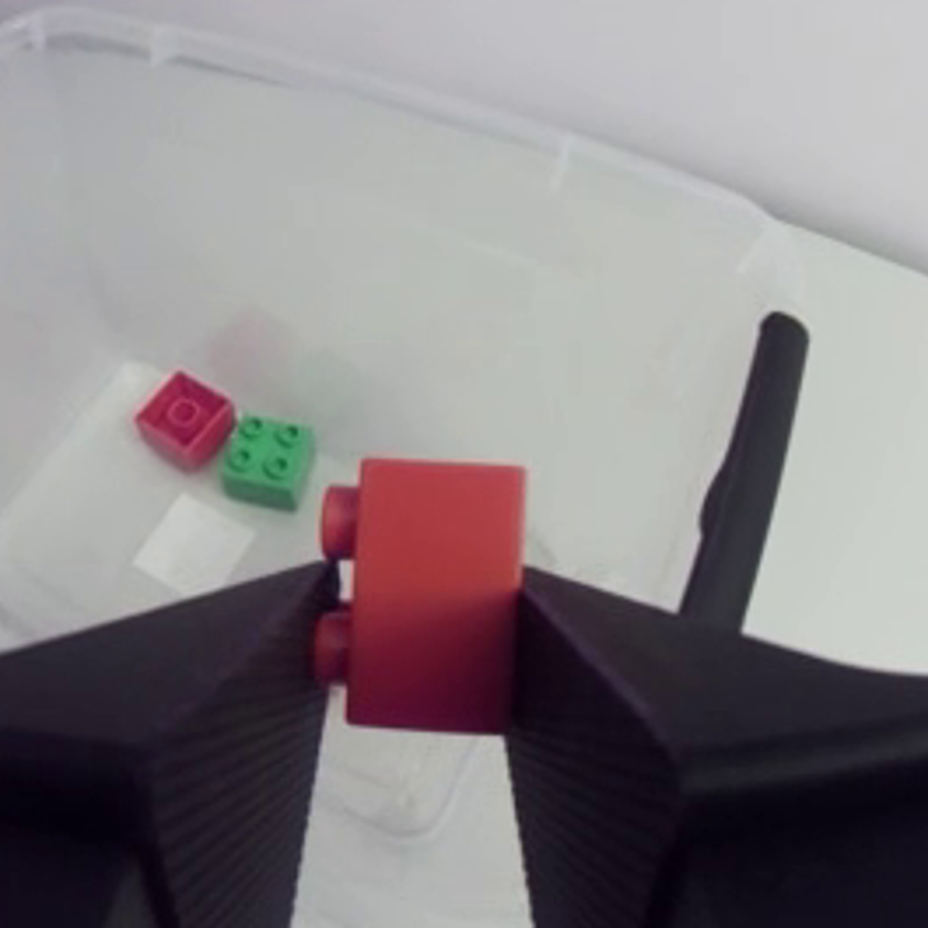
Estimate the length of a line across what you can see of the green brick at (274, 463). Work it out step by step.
True size: about 3.5 cm
Edge pixels: (222, 453), (304, 469)
Apparent size = sqrt((304 - 222)^2 + (469 - 453)^2) = 84 px
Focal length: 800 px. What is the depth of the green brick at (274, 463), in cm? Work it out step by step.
Depth = focal length * true size / apparent size = 800 * 3.5 / 84 = 33.3 cm
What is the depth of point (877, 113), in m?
0.398
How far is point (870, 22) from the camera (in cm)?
35.9
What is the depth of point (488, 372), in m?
0.279
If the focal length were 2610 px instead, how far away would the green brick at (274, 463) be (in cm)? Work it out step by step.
Depth = focal length * true size / apparent size = 2610 * 3.5 / 84 = 108.8 cm
